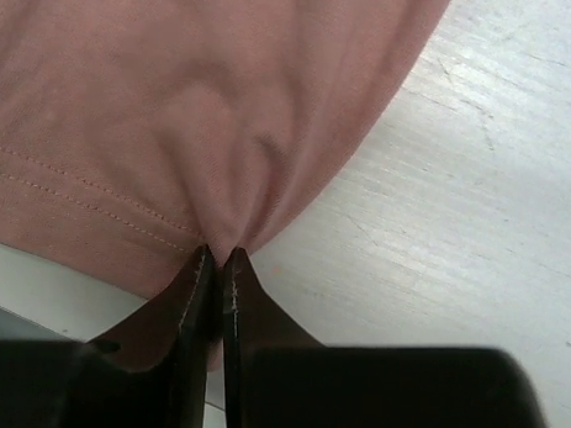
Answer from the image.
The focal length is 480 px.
Is the point at column 47, row 331 out past 10 centimeters from the camera?
yes
Give the depth of the point at column 227, row 183 relative to the camera. (Unit: cm)
14.0 centimeters
If I'm looking through this camera, how far away is the point at column 292, row 159 (cm)?
13.8 centimeters
